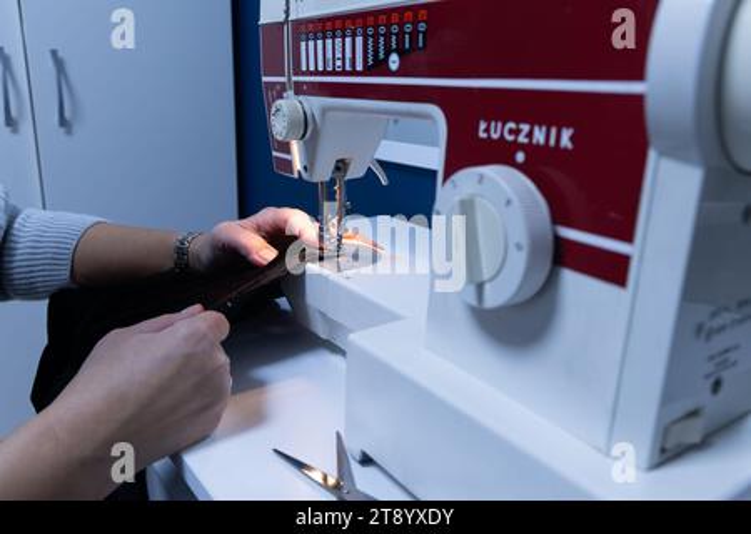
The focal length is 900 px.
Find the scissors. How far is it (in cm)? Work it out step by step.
Position in the image: (329, 481)
Endpoints: (274, 449), (376, 499)
Size in pixels = sqrt((376 - 274)**2 + (499 - 449)**2) = 114 px
Physical size ~ 6.1 cm
Distance = focal length * physical size / size in pixels = 900 * 6.1 / 114 = 48.2 cm
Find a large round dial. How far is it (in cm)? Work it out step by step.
Position in the image: (499, 234)
Endpoints: (483, 167), (518, 302)
Size in pixels = sqrt((518 - 483)**2 + (302 - 167)**2) = 139 px
Physical size ~ 6.7 cm
Distance = focal length * physical size / size in pixels = 900 * 6.7 / 139 = 43.4 cm
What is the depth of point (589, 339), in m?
0.418
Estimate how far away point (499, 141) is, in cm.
44.6
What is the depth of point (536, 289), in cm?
43.1
